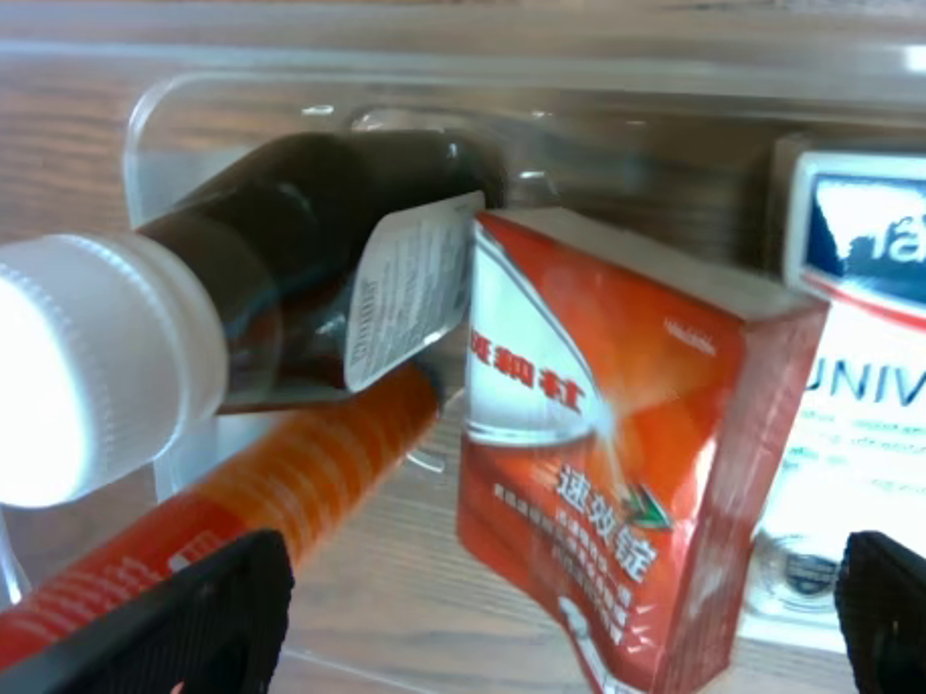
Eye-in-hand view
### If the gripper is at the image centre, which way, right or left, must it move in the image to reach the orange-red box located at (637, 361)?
right

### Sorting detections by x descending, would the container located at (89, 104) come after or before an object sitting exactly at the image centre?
after

